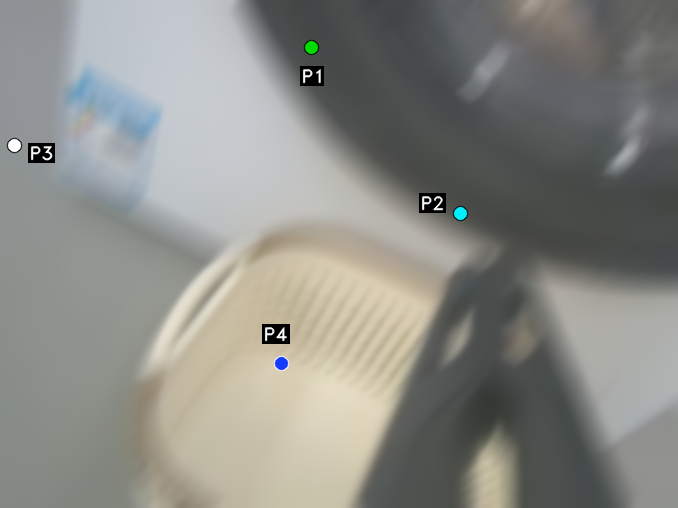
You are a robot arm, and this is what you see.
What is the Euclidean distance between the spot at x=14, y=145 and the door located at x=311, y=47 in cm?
35.3
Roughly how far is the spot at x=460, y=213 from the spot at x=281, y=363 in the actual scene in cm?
24.5
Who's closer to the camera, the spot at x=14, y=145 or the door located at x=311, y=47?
door located at x=311, y=47
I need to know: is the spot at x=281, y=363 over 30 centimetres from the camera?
Yep
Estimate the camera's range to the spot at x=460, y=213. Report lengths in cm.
42.0
